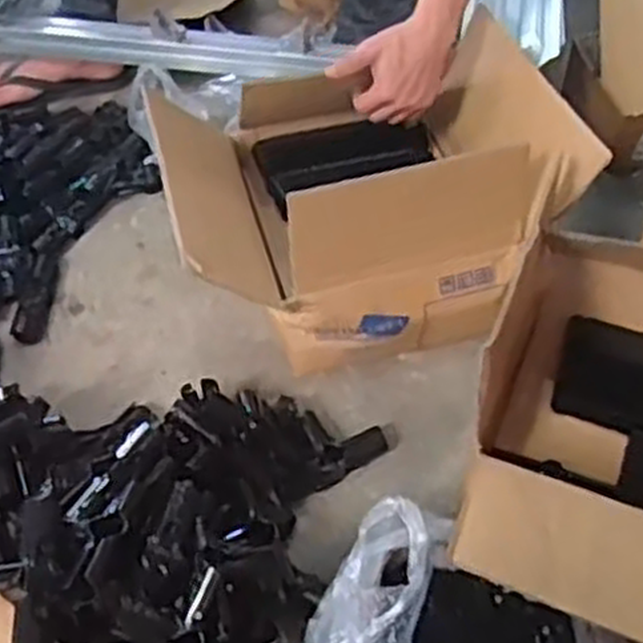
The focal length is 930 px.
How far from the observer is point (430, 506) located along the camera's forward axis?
0.972m

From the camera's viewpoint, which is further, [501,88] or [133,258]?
[133,258]

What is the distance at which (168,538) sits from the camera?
0.786m

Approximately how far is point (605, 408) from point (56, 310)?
0.665 metres

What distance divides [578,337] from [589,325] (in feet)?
0.076

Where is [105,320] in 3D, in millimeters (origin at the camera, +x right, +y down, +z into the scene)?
(-268, -1, 1146)

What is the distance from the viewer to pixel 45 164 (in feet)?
4.131

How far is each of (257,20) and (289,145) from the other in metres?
0.473

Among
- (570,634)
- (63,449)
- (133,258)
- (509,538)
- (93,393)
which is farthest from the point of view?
(133,258)

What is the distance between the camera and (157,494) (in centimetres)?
81.7

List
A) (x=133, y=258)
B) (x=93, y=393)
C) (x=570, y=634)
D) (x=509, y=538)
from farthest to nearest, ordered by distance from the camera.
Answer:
(x=133, y=258) → (x=93, y=393) → (x=570, y=634) → (x=509, y=538)

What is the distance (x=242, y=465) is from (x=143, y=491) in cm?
15.7

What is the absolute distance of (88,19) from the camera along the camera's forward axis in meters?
1.341

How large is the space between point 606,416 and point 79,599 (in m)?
0.589

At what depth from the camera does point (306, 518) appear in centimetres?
96.1

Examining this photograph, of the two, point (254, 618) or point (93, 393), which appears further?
point (93, 393)

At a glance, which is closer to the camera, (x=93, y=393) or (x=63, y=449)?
(x=63, y=449)

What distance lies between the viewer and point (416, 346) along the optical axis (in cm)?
112.1

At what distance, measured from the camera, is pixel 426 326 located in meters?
1.061

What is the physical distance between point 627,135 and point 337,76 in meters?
0.468

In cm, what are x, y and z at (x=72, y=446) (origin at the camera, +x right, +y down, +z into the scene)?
(-26.0, 13.0, 96.1)

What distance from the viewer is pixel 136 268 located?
120.5 cm

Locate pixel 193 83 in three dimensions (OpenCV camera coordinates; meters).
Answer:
(-0.183, -0.340, 1.322)
